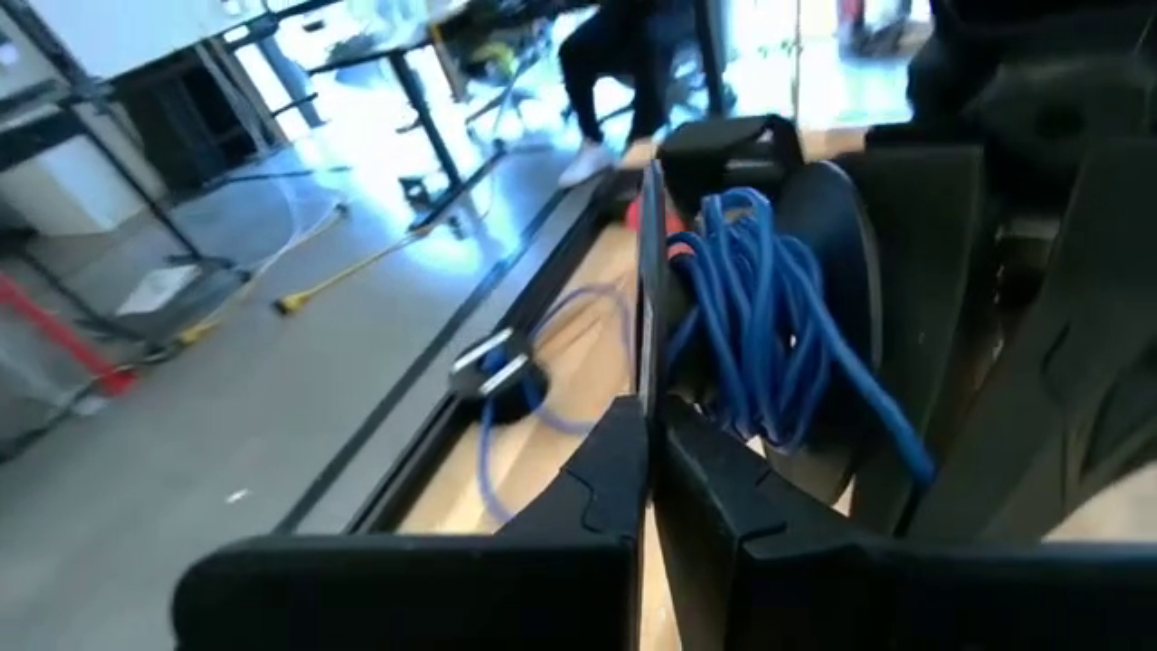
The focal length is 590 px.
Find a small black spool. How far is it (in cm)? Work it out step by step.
Pixel: (479, 386)
Edge pixels: (478, 340), (517, 418)
Size in the image = √((517 − 478)² + (418 − 340)²) = 87 px
Actual size ≈ 6.7 cm
Depth = focal length × actual size ÷ size in the image = 590 × 6.7 ÷ 87 = 45.4 cm
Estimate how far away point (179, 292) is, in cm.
293.8
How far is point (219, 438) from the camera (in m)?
2.07
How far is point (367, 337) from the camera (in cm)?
233.4
